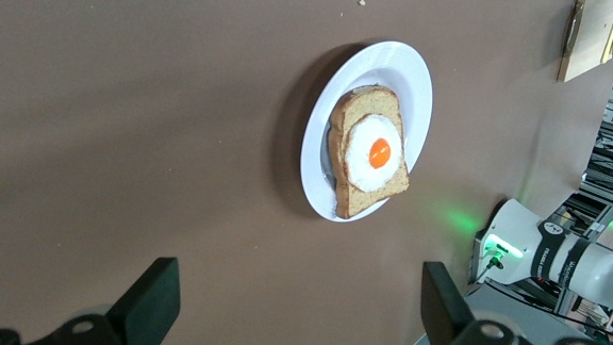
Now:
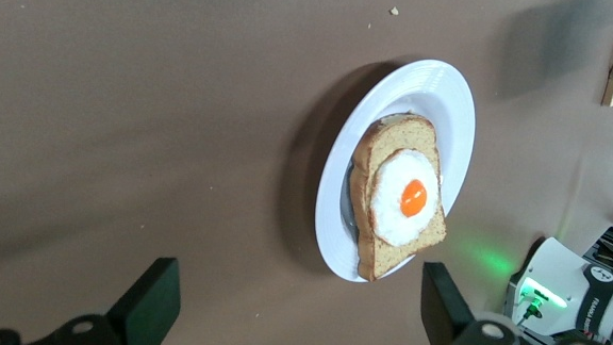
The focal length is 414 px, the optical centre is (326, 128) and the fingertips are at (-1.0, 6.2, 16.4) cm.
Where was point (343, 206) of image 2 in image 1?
[323, 159]
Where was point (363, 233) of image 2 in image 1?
[339, 181]
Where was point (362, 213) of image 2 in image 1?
[338, 165]
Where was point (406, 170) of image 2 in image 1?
[373, 131]
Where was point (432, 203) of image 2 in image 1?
[396, 159]
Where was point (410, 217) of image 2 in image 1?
[377, 169]
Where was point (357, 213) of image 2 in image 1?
[334, 165]
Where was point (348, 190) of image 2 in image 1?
[327, 146]
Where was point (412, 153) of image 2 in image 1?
[378, 117]
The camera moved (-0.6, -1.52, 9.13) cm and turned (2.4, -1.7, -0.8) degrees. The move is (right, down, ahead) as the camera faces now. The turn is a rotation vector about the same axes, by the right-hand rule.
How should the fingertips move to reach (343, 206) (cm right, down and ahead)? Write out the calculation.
In image 1: (323, 159)
Lens distortion: small
Without the rotation = (323, 159) rotated by (-2.4, 1.7, 0.8) degrees = (335, 177)
Parallax in y = 177 - 206 = -29 px
Pixels from centre = 177 - 128 = 49 px
Depth = (focal length * move down - pixels from centre * move ahead) / parallax = (414 * (-1.52) - 49 * 9.13) / (-29) = (-629.28 - 447.37) / (-29) = -1076.65 / (-29) = 37.1 cm
Right of the camera = (x - centre x) * depth / focal length = (343 - 326) * 37.1 / 414 = 1.5 cm
Down from the camera = (y - centre y) * depth / focal length = (206 - 128) * 37.1 / 414 = 7.0 cm
Offset = (right, down, depth) - fingertips = (1.5, 7.0, 37.1) - (-1.0, 6.2, 16.4) = (2.5, 0.8, 20.7) cm
Between the fingers? no
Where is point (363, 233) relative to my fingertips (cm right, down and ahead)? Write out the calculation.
In image 1: (339, 181)
Lens distortion: small
Without the rotation = (339, 181) rotated by (-2.4, 1.7, 0.8) degrees = (351, 199)
Parallax in y = 199 - 233 = -34 px
Pixels from centre = 199 - 128 = 71 px
Depth = (focal length * move down - pixels from centre * move ahead) / parallax = (414 * (-1.52) - 71 * 9.13) / (-34) = (-629.28 - 648.23) / (-34) = -1277.51 / (-34) = 37.6 cm
Right of the camera = (x - centre x) * depth / focal length = (363 - 326) * 37.6 / 414 = 3.4 cm
Down from the camera = (y - centre y) * depth / focal length = (233 - 128) * 37.6 / 414 = 9.5 cm
Offset = (right, down, depth) - fingertips = (3.4, 9.5, 37.6) - (-1.0, 6.2, 16.4) = (4.4, 3.3, 21.2) cm
Between the fingers? no
